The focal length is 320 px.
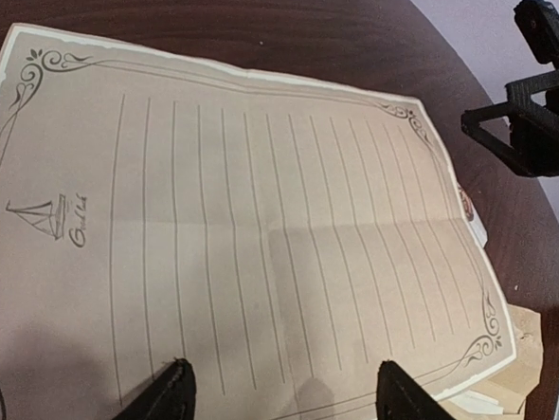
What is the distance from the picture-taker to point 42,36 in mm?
112

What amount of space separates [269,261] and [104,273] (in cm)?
6.3

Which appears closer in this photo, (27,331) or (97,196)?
(27,331)

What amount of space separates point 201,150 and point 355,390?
120mm

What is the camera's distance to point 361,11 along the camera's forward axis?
1.015 feet

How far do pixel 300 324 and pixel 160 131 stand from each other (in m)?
0.098

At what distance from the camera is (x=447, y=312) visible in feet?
0.476

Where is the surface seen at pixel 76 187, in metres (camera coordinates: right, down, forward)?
(-0.073, -0.008, 0.099)

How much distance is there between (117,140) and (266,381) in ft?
0.357

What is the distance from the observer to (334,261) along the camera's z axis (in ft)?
0.453

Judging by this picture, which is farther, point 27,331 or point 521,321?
point 521,321

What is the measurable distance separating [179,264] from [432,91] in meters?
0.322

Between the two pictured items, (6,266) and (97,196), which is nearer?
(6,266)

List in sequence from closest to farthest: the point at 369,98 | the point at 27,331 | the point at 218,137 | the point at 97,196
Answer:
the point at 27,331
the point at 97,196
the point at 218,137
the point at 369,98

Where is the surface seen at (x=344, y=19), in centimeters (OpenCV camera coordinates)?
(6.3, -18.8, 27.3)

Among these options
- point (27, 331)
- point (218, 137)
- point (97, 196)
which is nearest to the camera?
point (27, 331)

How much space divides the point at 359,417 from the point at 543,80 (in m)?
0.208

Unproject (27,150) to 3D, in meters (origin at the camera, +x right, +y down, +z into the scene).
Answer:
(-0.095, -0.023, 0.093)

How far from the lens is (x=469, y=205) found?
23.8 cm

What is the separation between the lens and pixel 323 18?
9.85 inches

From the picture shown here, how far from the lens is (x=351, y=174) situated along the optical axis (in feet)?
0.533

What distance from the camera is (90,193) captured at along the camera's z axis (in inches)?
3.99

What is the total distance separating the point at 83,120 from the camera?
0.110 metres
